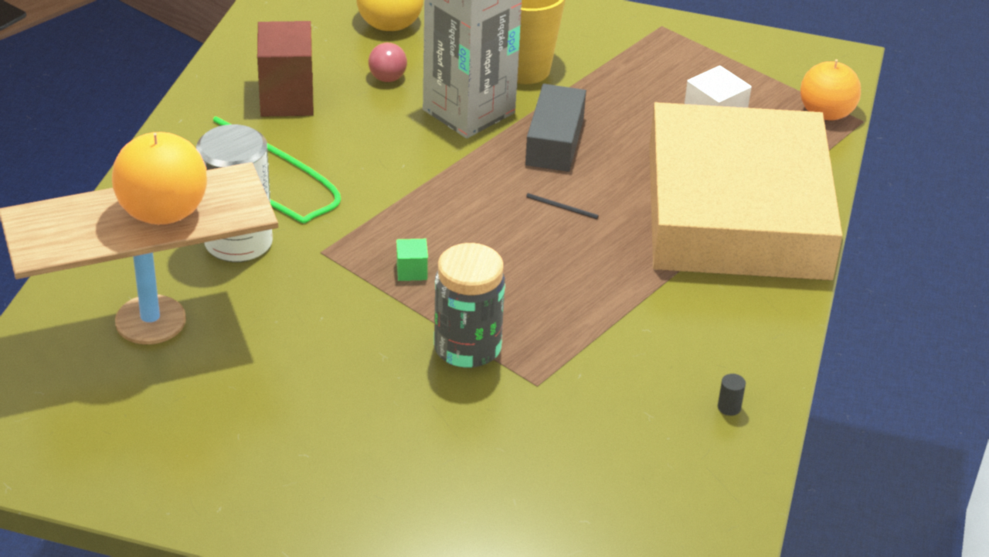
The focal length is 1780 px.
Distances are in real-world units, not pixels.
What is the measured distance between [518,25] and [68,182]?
4.412 feet

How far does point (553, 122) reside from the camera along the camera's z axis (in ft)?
6.070

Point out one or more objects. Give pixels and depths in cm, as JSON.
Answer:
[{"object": "cap", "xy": [731, 394], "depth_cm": 157.2}]

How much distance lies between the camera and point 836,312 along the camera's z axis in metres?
2.799

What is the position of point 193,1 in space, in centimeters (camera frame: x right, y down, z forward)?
(-55.0, -50.6, 325.2)

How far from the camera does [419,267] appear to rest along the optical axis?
1.700 metres

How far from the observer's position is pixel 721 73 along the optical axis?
1.914m

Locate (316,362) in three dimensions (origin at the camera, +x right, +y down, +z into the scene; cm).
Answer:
(-16.2, 7.6, 162.1)

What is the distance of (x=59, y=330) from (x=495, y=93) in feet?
1.740

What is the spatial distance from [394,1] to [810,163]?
516mm

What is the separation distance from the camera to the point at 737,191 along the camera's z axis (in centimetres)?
174.3

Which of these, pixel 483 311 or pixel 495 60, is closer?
pixel 483 311

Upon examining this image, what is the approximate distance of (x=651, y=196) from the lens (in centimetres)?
181.1

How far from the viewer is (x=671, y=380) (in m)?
1.621

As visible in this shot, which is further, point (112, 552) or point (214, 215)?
point (214, 215)

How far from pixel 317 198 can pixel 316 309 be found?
0.552 ft

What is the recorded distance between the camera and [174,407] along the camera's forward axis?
1.570 metres
